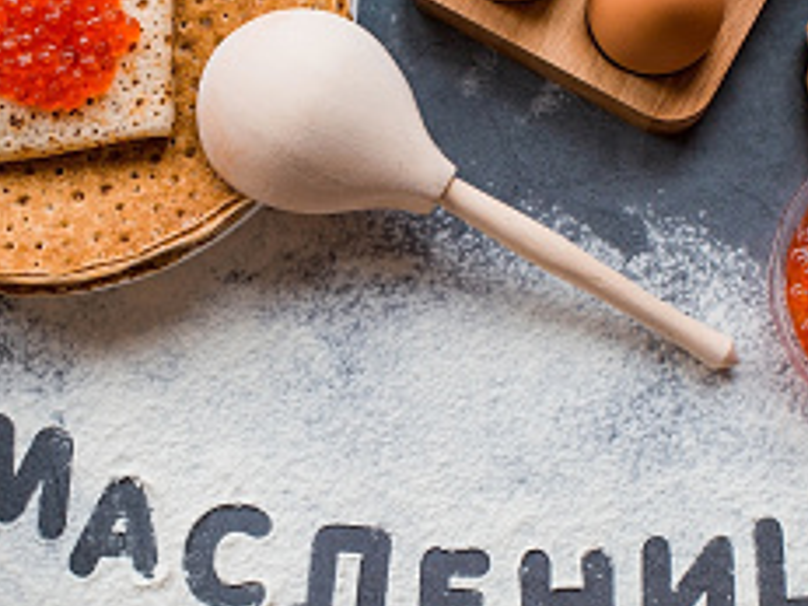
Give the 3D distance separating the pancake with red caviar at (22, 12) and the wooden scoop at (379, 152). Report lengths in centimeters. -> about 12.1 centimetres
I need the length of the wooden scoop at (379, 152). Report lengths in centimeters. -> about 18.7 centimetres
